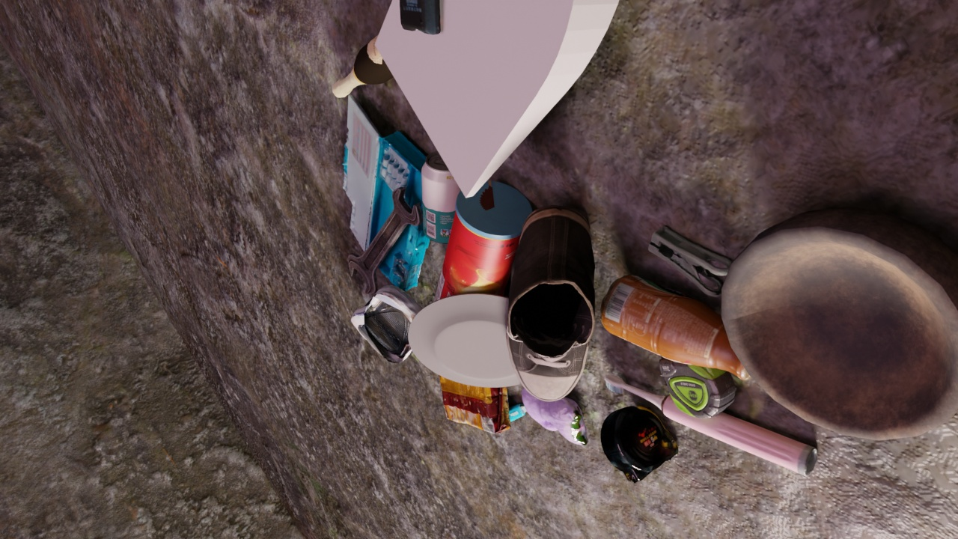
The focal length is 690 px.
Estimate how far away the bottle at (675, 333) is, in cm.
59.7
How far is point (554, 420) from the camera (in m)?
0.822
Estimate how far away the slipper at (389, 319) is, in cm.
101.0
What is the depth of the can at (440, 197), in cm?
78.8
